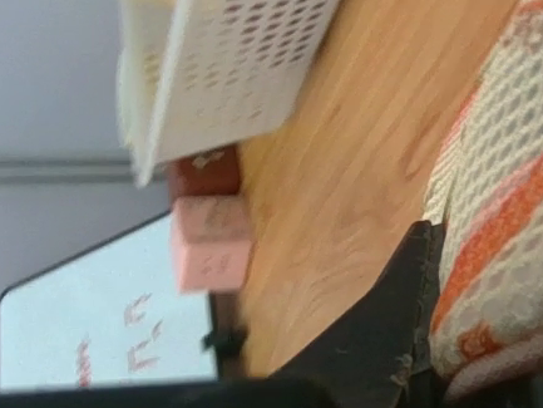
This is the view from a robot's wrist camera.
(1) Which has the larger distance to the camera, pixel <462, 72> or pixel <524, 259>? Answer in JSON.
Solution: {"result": "pixel <462, 72>"}
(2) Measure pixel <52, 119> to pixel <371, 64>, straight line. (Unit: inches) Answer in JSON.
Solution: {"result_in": 24.0}
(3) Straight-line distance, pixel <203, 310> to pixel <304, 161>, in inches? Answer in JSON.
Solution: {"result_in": 9.7}
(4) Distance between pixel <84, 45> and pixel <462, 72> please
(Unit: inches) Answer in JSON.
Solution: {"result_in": 23.2}
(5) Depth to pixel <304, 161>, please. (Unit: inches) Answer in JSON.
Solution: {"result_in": 22.9}
